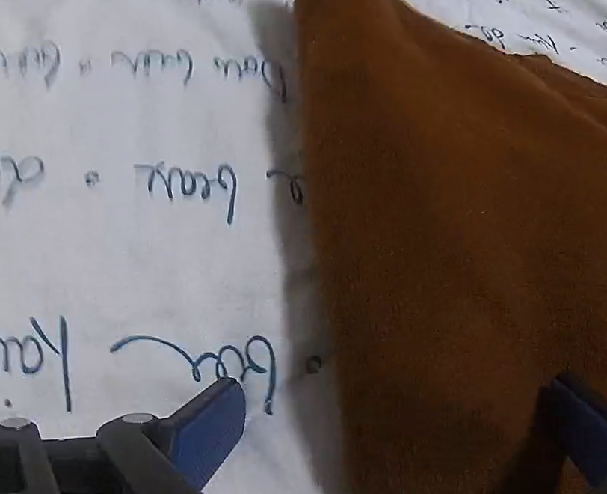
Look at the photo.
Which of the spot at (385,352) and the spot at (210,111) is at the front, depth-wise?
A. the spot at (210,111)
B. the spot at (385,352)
B
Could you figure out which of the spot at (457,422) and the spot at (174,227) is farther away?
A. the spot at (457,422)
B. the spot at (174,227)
B
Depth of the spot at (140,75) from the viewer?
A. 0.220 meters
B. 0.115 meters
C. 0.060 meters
A
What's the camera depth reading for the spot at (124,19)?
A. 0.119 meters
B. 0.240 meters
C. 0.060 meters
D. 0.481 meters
B
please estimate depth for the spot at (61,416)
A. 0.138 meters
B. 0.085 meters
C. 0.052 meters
A
